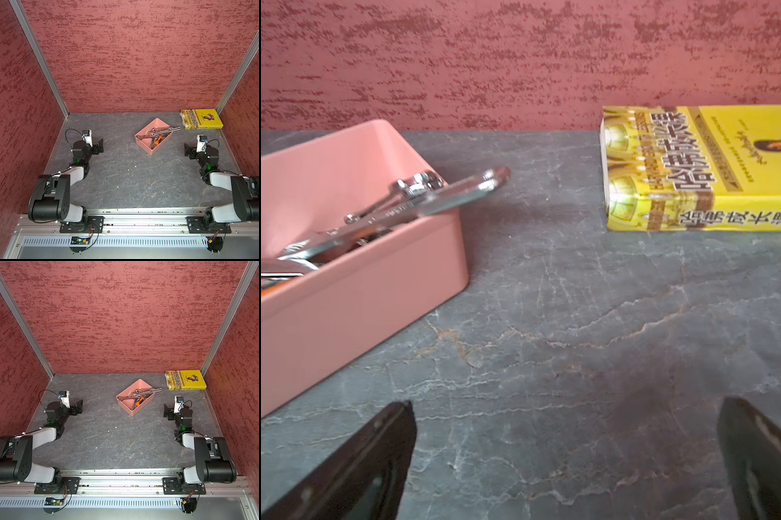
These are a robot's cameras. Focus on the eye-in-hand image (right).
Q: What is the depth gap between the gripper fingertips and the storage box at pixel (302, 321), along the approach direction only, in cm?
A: Approximately 8.2 cm.
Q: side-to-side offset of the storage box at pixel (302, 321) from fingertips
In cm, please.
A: 14.8 cm left.
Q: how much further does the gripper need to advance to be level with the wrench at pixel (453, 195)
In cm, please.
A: Approximately 11.9 cm.
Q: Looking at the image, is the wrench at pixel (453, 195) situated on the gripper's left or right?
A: Left.
